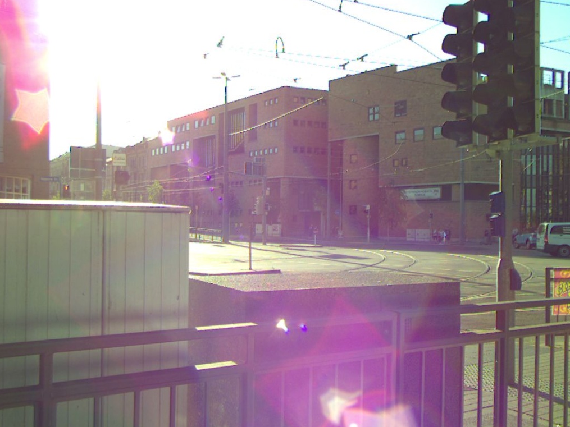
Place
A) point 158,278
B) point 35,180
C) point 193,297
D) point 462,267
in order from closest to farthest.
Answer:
1. point 193,297
2. point 158,278
3. point 462,267
4. point 35,180

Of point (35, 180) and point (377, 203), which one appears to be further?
point (377, 203)

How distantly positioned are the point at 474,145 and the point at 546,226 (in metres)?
28.8

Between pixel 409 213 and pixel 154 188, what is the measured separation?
30897 millimetres

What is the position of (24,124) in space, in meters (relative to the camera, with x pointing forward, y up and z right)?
(26.02, 4.17, -12.76)

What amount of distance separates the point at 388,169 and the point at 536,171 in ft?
54.9

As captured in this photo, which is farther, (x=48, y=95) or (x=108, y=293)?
(x=48, y=95)

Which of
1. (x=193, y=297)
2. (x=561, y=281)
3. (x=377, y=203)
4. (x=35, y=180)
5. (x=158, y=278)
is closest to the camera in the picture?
(x=561, y=281)

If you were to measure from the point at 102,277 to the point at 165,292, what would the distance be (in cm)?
320

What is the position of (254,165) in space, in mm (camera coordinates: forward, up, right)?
(45197, 3795, -2593)

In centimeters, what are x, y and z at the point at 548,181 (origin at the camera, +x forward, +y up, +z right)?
(6815, 359, 3069)

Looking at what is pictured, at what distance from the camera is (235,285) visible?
13.3 metres

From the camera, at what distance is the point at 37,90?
26.3m

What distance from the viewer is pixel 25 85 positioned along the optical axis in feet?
85.6

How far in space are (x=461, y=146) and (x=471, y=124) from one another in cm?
26

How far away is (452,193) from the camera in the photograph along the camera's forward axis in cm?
6538

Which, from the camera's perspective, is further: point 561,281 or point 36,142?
point 36,142

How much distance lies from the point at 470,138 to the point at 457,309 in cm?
578

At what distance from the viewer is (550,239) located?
31.6 m

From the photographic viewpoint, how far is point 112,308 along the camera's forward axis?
947cm

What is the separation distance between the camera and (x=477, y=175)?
64.8m

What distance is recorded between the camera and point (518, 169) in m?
68.4

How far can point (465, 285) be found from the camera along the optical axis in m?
14.2
